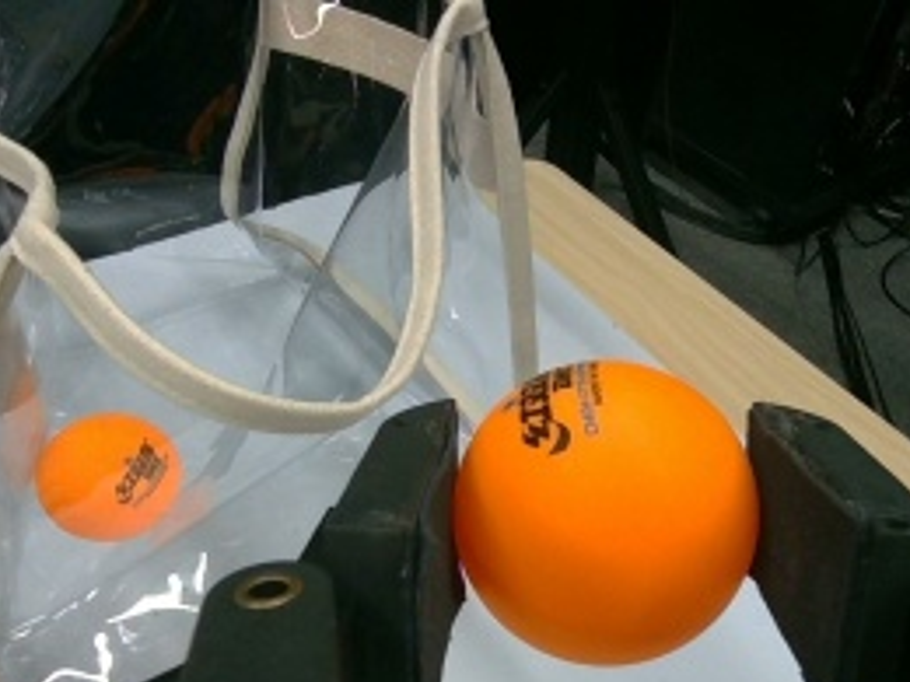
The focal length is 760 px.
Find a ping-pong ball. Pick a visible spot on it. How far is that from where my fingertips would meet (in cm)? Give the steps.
Where the fingertips would meet: pixel (601, 463), depth ≈ 11.2 cm
Ping-pong ball: pixel (113, 463), depth ≈ 22.5 cm
Forward = object depth − fingertip depth = 22.5 − 11.2 = 11.3 cm
Right of the fingertips ≈ -13.6 cm
Down from the fingertips ≈ 0.7 cm
Total distance = √(forward² + right² + down²) = √(11.3² + (-13.6)² + 0.7²) = 17.7 cm
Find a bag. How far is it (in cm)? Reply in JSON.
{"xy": [257, 337], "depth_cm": 40.9}
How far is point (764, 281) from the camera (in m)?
1.542
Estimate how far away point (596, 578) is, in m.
0.084
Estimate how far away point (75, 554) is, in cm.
24.2
